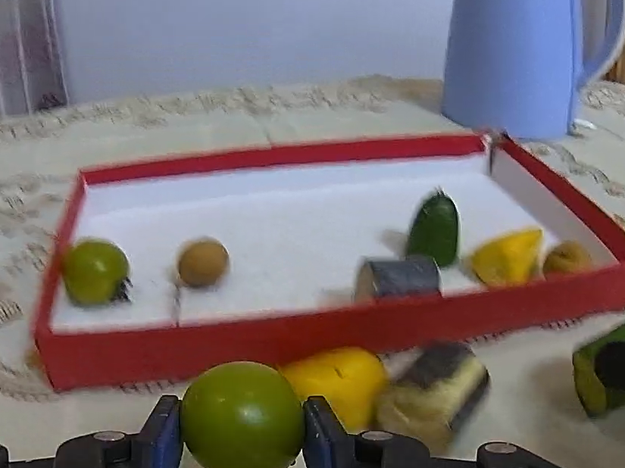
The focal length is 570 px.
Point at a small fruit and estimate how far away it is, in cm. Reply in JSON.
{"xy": [93, 266], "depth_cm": 28.1}
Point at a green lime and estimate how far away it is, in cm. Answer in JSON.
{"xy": [240, 413], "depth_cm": 13.2}
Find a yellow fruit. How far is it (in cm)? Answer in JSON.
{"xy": [505, 260], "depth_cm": 28.2}
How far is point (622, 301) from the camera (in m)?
0.265
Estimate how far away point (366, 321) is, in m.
0.237
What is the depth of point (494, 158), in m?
0.412
